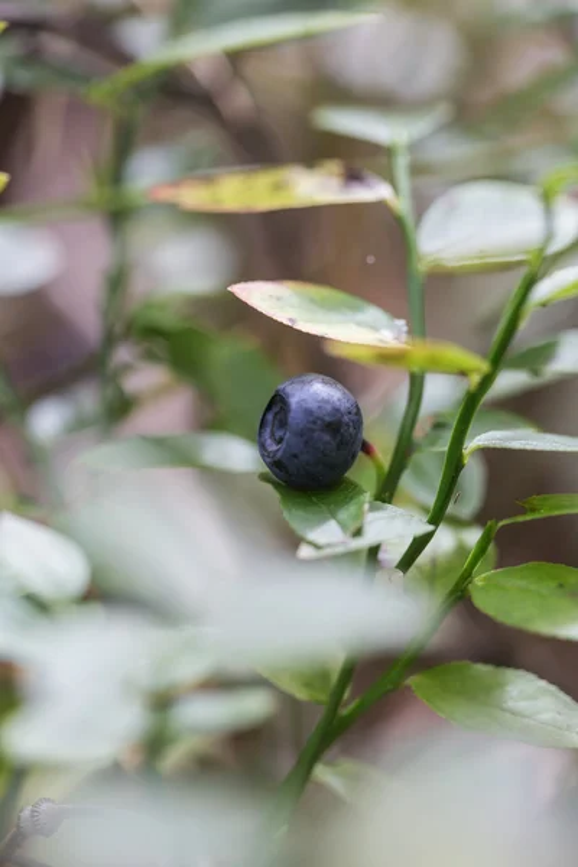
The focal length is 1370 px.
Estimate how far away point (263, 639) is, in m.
0.080
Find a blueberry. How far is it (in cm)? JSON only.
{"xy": [311, 432], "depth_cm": 8.6}
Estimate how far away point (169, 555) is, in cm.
11.5
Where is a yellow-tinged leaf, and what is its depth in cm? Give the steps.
Pixel: (275, 188)
Edges: (151, 194), (387, 185)
Size in the image = √((387 - 151)² + (194 - 185)²) = 236 px
Real size ≈ 1.8 cm
Depth = focal length · real size / size in the image = 1370 · 1.8 / 236 = 10.4 cm
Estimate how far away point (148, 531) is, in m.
0.114
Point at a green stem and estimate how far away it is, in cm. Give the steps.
Pixel: (415, 321)
Edges: (389, 500), (406, 148)
Size in the image = √((406 - 389)² + (500 - 148)²) = 352 px
Real size ≈ 2.5 cm
Depth = focal length · real size / size in the image = 1370 · 2.5 / 352 = 9.7 cm
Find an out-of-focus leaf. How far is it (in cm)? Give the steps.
Pixel: (229, 44)
Edges: (93, 90), (370, 15)
Size in the image = √((370 - 93)² + (90 - 15)²) = 287 px
Real size ≈ 2.5 cm
Depth = focal length · real size / size in the image = 1370 · 2.5 / 287 = 11.9 cm
